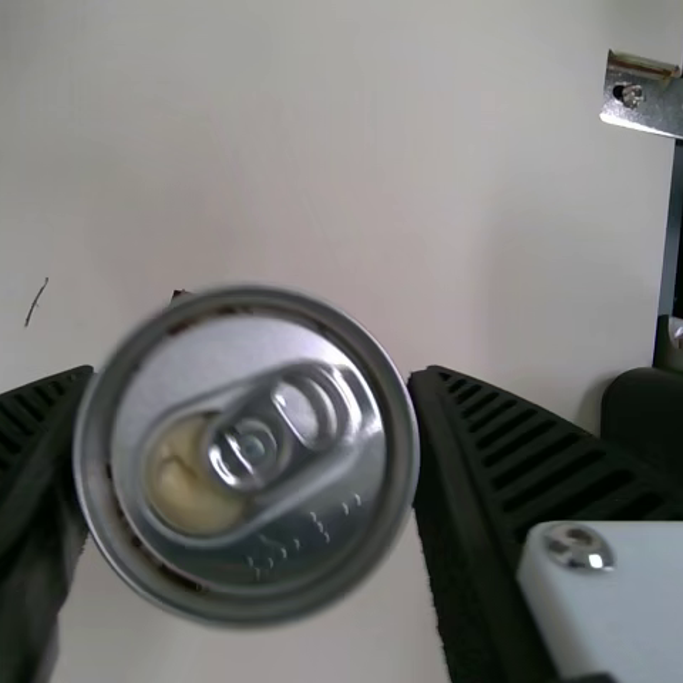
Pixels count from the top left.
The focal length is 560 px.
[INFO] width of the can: 0.060 m.
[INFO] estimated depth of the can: 0.096 m.
